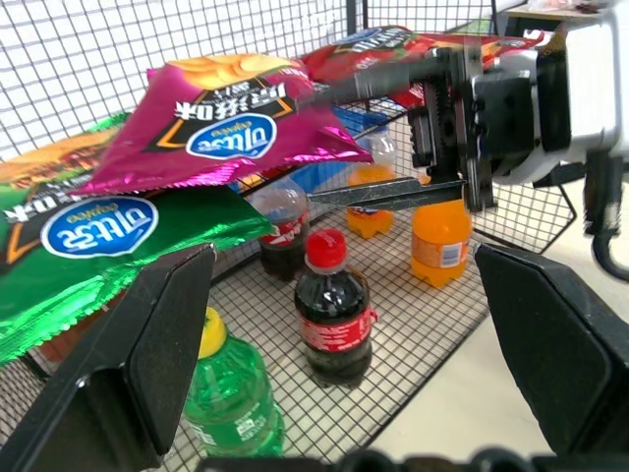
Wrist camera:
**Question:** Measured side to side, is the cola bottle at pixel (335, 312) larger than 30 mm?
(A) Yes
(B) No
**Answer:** (A) Yes

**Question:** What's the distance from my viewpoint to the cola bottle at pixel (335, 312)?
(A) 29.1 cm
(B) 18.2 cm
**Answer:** (A) 29.1 cm

